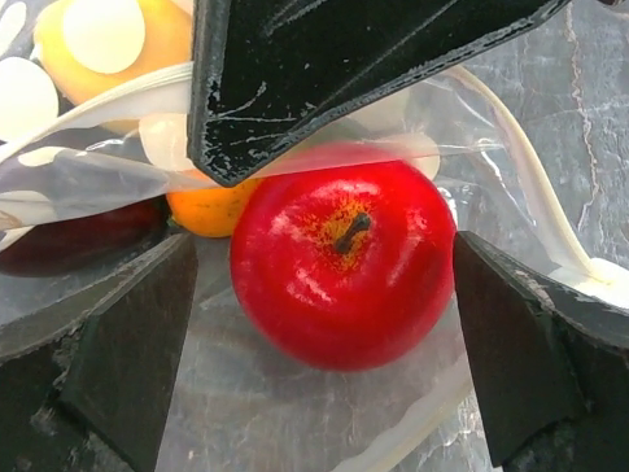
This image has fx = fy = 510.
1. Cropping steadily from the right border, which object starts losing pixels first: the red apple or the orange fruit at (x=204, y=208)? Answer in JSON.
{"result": "the red apple"}
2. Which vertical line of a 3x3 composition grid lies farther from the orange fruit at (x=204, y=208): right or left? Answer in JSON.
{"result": "right"}
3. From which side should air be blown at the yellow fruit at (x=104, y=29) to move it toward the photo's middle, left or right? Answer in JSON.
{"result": "left"}
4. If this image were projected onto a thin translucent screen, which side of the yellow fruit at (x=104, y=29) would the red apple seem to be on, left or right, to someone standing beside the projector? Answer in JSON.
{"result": "right"}
